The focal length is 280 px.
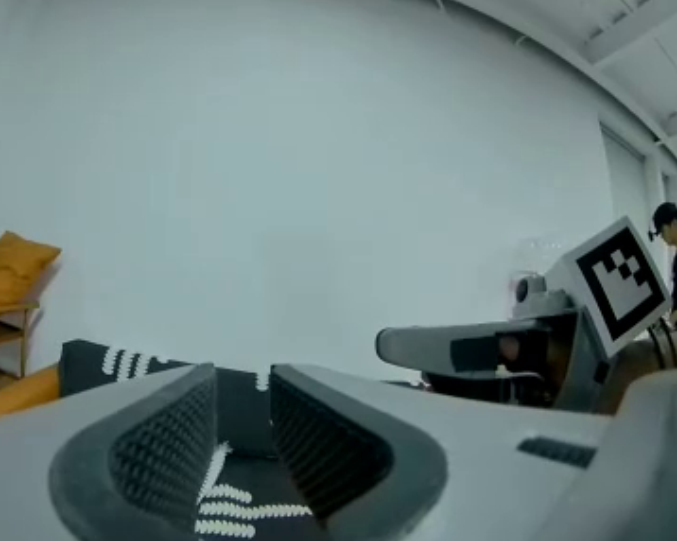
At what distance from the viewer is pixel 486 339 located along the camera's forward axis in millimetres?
167

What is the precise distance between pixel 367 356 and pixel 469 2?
80.97 inches

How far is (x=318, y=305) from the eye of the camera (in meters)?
1.131

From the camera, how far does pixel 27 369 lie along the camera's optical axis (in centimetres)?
71.7

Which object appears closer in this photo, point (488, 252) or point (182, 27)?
point (182, 27)

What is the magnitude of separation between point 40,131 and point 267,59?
3.627ft

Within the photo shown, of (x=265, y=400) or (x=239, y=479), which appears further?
(x=265, y=400)

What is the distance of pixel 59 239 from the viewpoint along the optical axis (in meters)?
0.765

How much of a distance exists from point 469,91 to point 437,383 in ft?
5.717

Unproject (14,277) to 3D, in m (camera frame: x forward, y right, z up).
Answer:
(0.554, -1.040, -0.069)

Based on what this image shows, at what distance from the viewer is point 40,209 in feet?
2.371

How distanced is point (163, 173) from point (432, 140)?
1.219 metres

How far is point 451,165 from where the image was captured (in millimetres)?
1351

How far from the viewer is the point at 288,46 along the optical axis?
108.2cm

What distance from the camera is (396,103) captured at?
1.260m

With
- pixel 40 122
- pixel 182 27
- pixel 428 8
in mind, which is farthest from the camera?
pixel 428 8

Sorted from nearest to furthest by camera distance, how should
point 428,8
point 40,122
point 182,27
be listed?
point 40,122 < point 182,27 < point 428,8

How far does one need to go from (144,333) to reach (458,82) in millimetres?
1948

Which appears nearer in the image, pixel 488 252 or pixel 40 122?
pixel 40 122

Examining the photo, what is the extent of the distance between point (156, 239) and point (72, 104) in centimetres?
76.8

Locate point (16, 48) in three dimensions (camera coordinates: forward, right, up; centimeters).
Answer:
(55.9, -155.5, 114.2)

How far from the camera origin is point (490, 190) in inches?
56.50

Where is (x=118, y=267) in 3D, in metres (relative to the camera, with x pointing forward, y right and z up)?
(0.861, -0.811, -0.013)
